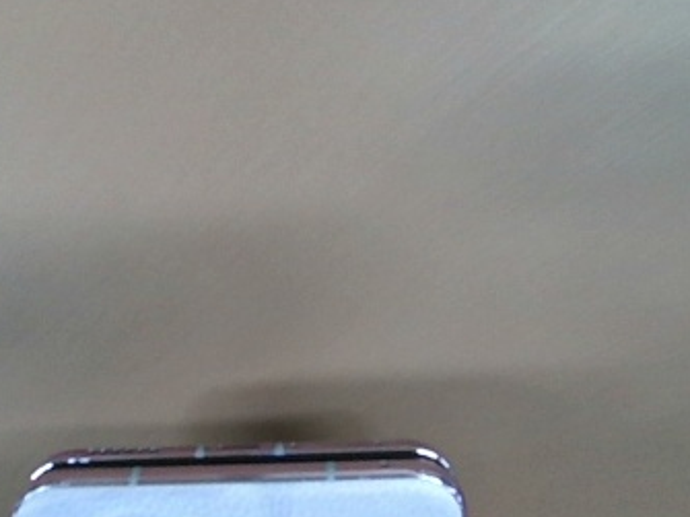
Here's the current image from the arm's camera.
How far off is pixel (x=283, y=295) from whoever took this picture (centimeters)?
approximately 18.1 cm
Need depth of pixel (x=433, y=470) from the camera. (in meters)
approximately 0.131 m
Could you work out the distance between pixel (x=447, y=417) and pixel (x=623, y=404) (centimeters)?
approximately 4.1 cm
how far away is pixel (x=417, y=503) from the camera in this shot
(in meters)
approximately 0.128 m
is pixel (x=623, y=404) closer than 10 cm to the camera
nope
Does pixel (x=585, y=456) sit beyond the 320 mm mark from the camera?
nope
